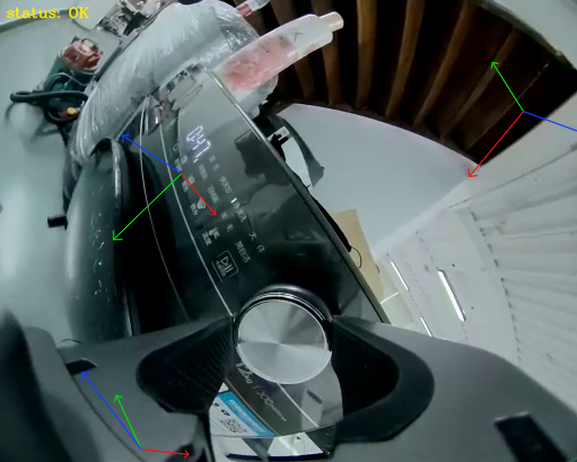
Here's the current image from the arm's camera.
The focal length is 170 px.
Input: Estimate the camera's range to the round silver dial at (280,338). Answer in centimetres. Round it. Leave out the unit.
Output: 8
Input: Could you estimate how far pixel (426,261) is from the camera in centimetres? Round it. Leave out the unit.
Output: 325
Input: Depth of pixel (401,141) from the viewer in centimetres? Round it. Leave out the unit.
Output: 130
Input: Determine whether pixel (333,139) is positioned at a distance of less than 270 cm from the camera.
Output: Yes
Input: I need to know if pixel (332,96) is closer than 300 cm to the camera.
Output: Yes
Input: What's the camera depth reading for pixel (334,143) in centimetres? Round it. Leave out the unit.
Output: 149
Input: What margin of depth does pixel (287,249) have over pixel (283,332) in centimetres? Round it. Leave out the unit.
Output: 3
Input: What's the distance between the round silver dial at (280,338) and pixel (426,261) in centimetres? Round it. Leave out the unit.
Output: 452
